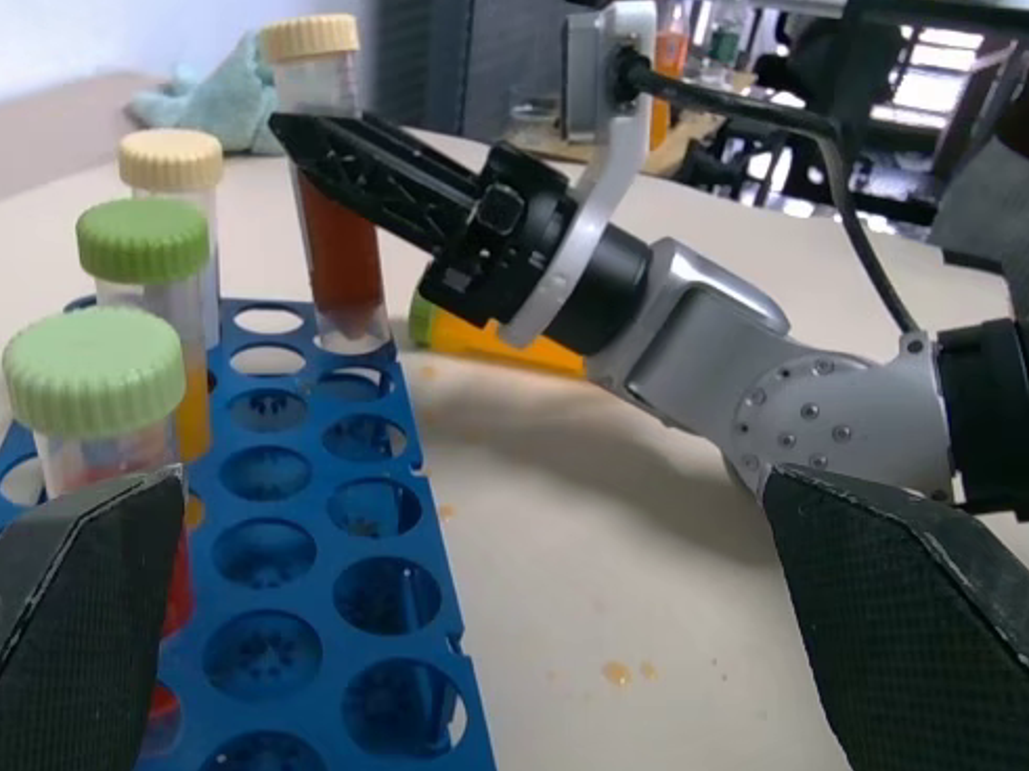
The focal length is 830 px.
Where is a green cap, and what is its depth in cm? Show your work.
Location: (97, 371)
Edge pixels: (9, 390), (180, 356)
Size in the image = √((180 - 9)² + (390 - 356)²) = 174 px
Real size ≈ 3.3 cm
Depth = focal length × real size / size in the image = 830 × 3.3 / 174 = 15.7 cm
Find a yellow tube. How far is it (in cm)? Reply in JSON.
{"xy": [443, 334], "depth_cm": 40.0}
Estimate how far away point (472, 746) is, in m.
0.174
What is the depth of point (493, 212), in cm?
26.8
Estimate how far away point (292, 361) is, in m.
0.311
